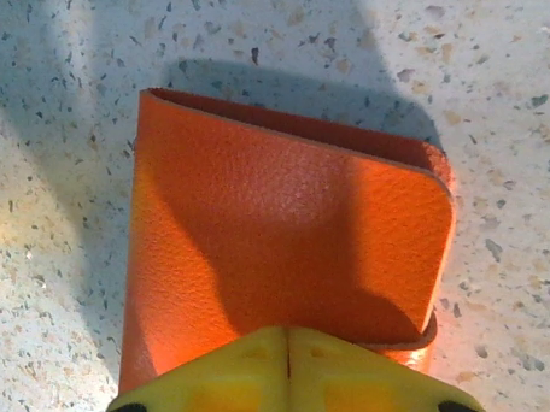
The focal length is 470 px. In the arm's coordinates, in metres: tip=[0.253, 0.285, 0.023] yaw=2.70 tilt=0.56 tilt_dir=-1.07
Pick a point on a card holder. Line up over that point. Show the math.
Card holder: pixel (282, 234)
Going straight down, the gripper lands at: (322, 322)
Gap right in the image ~ -0.002 m
Gap up in the image ~ 0.023 m
Image right, in the arm's axes = (cos(yaw), sin(yaw)) = (cos(2.70), sin(2.70)) = (-0.904, 0.427)
Image up, in the arm's axes = (-sin(yaw), cos(yaw)) = (-0.427, -0.904)
Move = gap right * image right + gap up * image up = -0.002 * (-0.904, 0.427) + 0.023 * (-0.427, -0.904) = (-0.008, -0.022) m
Target = tip + move = (0.253, 0.285) + (-0.008, -0.022) = (0.245, 0.263) m
Distance to move = sqrt((-0.008)**2 + (-0.022)**2) = 0.023 m
Lined up to begin with (within 0.02 m)? 0.023 >= 0.02, so no
